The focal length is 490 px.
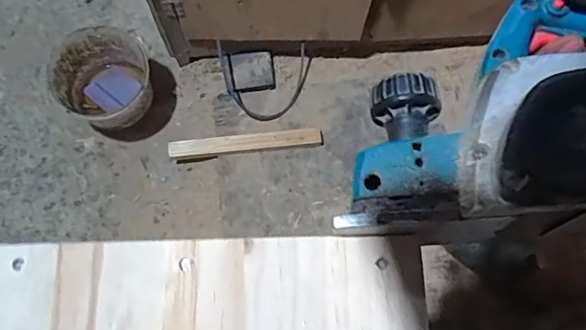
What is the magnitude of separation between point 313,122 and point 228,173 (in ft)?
0.77

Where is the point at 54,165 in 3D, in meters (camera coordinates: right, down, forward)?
(-0.554, 0.001, 1.138)

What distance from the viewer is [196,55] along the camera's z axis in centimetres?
118.2

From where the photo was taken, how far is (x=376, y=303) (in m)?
0.26

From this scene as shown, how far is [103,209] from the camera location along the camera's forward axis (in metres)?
1.12

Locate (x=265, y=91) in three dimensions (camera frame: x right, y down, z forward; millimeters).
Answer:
(-65, -176, 1175)

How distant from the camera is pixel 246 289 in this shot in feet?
0.86

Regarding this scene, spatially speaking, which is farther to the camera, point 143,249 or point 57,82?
point 57,82

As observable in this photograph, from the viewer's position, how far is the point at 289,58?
1.19 metres

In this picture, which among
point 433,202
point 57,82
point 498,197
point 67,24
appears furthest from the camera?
point 67,24

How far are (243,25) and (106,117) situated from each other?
13.64 inches

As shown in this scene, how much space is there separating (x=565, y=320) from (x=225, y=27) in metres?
0.93

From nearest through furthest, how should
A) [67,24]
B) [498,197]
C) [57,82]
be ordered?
[498,197] → [57,82] → [67,24]

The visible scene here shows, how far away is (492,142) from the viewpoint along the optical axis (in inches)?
9.31

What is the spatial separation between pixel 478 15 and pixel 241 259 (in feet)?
3.10

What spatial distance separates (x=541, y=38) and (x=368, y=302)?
0.19 m

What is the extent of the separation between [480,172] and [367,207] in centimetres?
5.8

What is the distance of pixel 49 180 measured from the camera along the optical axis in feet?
3.70

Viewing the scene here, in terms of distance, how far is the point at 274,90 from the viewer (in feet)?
3.87

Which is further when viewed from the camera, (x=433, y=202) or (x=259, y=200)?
(x=259, y=200)

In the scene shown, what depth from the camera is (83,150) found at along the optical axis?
115.9cm

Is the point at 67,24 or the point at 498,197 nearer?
the point at 498,197

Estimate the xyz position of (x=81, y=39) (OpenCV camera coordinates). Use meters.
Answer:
(-0.469, -0.277, 1.085)
